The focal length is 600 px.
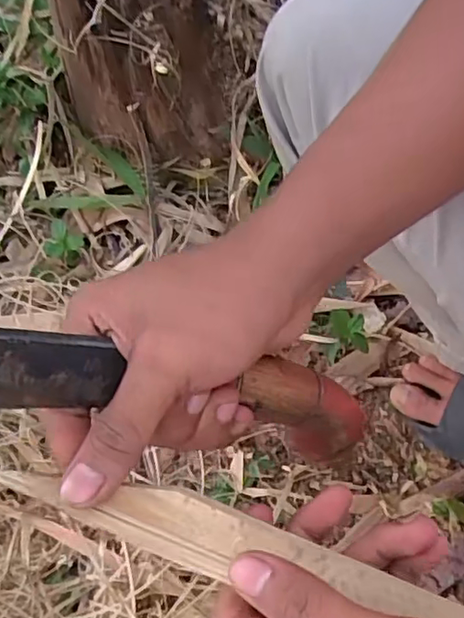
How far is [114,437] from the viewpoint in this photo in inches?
8.56

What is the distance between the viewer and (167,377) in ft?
0.694

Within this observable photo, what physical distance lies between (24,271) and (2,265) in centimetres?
2.6

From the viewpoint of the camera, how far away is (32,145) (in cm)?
68.7

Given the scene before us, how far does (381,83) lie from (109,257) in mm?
454

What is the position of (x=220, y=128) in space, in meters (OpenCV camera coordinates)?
(-0.012, -0.195, 0.665)

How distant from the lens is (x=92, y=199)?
663 mm

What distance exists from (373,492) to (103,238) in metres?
0.392

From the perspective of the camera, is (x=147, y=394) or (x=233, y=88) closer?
(x=147, y=394)

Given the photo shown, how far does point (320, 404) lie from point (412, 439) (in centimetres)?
36.5

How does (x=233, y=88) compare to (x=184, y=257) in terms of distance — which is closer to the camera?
(x=184, y=257)

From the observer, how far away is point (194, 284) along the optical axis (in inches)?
8.89

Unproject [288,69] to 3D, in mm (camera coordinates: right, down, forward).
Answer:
(33, -137, 352)

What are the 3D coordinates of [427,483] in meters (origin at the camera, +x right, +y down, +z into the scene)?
(0.194, 0.173, 0.576)

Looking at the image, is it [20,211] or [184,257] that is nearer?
[184,257]

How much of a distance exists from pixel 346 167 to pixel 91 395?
140 mm

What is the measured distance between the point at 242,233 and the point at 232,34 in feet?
1.778

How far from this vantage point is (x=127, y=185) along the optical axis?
66.7 centimetres

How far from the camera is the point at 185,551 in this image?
0.742 ft

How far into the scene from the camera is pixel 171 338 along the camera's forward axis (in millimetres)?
212

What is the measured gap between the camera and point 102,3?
52.6cm

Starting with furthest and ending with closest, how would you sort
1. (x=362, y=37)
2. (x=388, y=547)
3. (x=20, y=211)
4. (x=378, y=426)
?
(x=20, y=211) → (x=378, y=426) → (x=362, y=37) → (x=388, y=547)

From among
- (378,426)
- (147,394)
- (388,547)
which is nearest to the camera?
(147,394)
